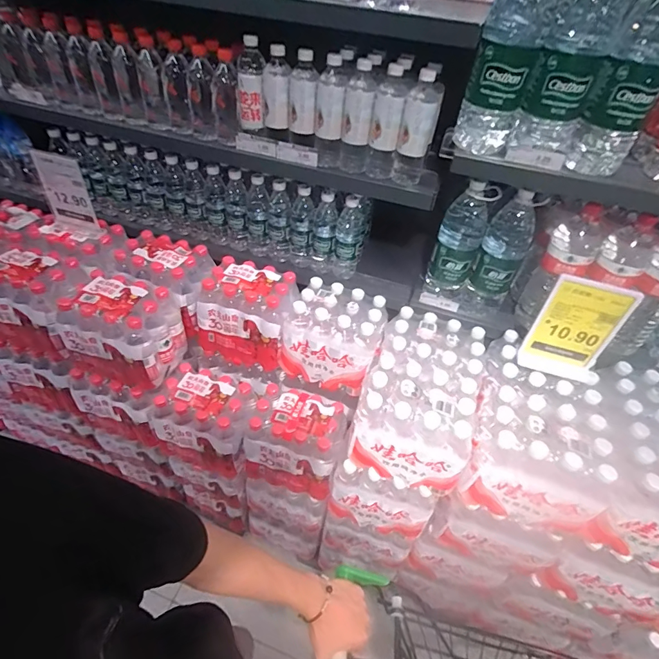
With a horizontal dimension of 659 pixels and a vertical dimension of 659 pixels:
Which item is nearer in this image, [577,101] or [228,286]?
[577,101]

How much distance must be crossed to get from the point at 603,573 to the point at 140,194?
1.452m

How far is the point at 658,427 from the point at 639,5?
742 mm

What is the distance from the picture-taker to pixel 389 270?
53.00 inches

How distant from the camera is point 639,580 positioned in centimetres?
84.9

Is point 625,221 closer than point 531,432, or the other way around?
point 531,432

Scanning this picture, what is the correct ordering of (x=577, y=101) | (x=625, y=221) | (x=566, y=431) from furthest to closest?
(x=625, y=221), (x=566, y=431), (x=577, y=101)

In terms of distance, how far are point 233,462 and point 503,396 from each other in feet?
2.285

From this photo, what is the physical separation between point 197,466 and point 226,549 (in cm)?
71.5

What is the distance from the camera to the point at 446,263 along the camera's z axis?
974 millimetres

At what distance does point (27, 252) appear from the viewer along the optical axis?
3.348 feet

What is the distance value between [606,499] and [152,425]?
1027mm

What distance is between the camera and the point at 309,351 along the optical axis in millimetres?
1031

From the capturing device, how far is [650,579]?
837 mm

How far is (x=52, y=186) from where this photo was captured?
3.265ft

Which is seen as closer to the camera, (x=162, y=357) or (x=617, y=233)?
(x=617, y=233)

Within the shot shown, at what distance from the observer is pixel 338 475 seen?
38.06 inches

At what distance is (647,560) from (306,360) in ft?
2.726

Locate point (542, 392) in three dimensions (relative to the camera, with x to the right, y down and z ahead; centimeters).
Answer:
(46.7, 13.7, 88.7)

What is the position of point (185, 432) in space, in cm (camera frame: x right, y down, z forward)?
(-36.8, 26.4, 103.4)

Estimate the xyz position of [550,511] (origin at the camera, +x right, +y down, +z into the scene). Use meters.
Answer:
(0.440, 0.361, 0.805)

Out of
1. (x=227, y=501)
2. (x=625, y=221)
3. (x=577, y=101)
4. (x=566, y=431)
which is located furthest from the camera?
(x=227, y=501)

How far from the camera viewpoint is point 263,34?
30.24 inches
